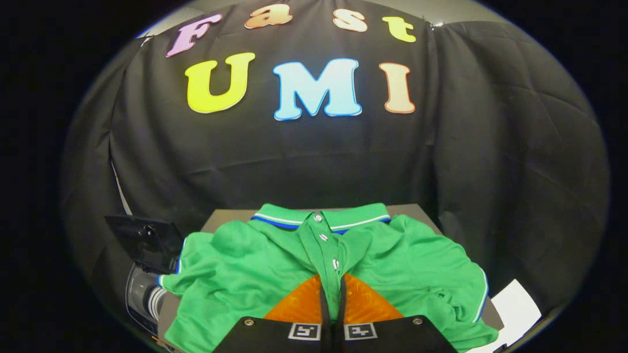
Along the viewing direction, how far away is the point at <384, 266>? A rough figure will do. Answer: 6 in from the camera.
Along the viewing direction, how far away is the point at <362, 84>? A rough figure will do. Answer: 28 in from the camera.
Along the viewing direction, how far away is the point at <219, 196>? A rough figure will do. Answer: 32 in from the camera.
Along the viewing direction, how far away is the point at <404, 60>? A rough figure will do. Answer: 27 in from the camera.
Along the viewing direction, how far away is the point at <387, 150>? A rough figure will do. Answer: 33 in from the camera.
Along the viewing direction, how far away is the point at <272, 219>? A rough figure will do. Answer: 10 in from the camera.
